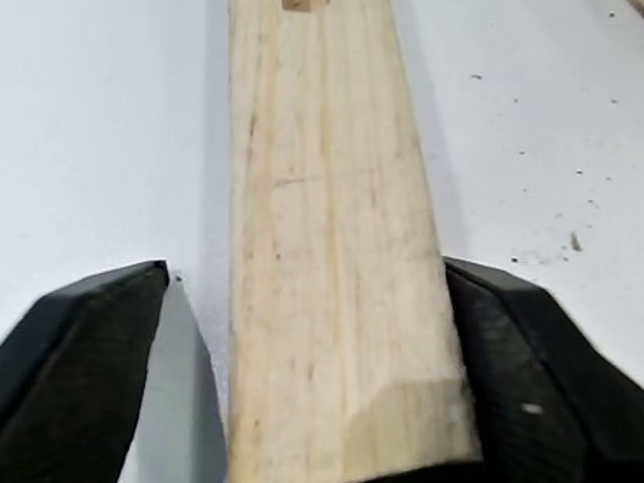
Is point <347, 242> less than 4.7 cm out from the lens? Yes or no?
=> No
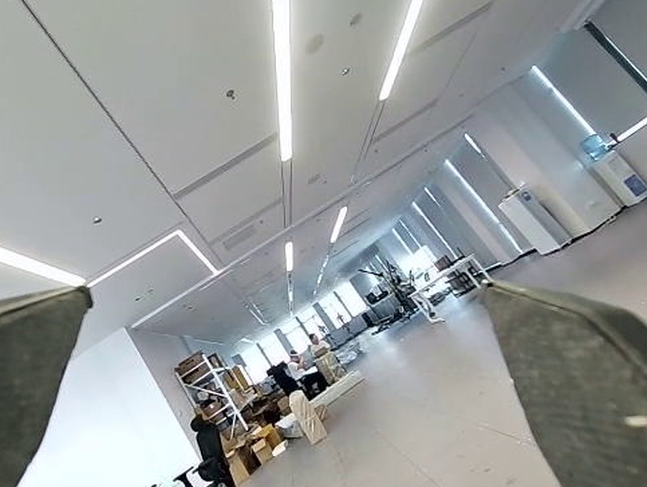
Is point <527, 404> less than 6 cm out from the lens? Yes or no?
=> No
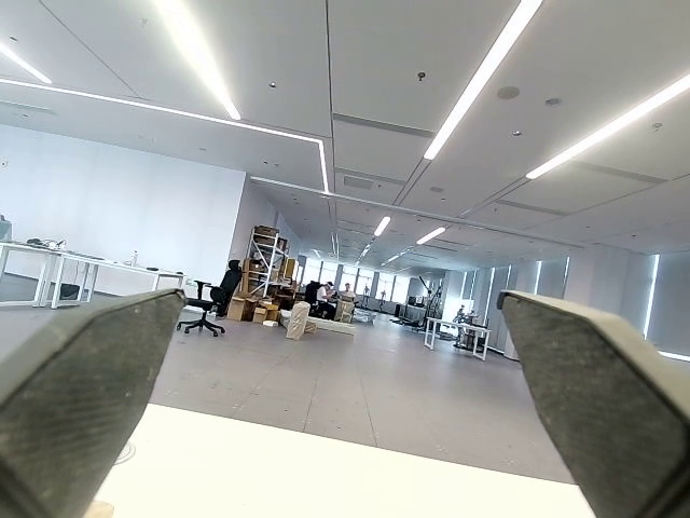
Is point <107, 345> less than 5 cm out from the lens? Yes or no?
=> No
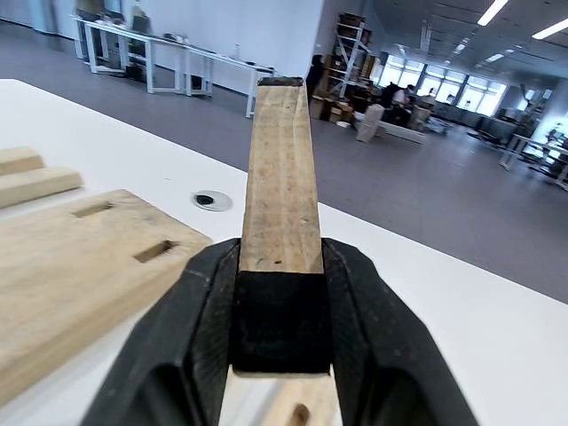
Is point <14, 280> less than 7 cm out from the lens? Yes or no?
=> No
